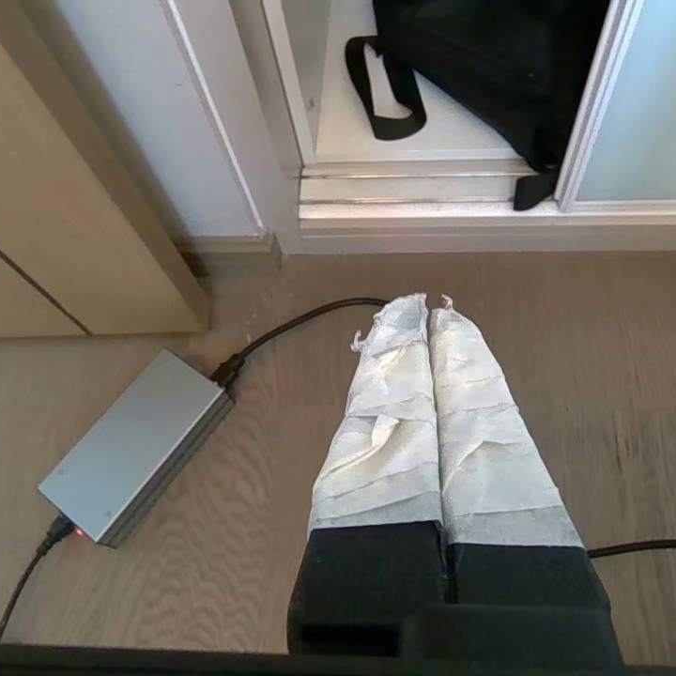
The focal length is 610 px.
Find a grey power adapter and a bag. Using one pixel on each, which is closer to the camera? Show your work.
Grey power adapter: pixel (110, 480), depth ≈ 70.2 cm
Bag: pixel (501, 50), depth ≈ 77.5 cm
Depths: 70.2 < 77.5
Answer: grey power adapter
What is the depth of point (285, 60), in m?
0.706
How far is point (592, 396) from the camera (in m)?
0.755
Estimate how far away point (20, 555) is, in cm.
73.5
